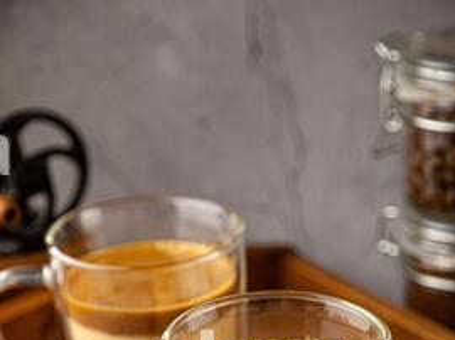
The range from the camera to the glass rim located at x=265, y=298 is 80 centimeters.
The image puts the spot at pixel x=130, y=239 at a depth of 92 centimeters.
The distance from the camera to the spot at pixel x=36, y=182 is 99 centimeters.
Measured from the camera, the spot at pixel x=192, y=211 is 91 centimeters away.
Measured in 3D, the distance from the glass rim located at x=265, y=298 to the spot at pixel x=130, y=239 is 14 centimeters.
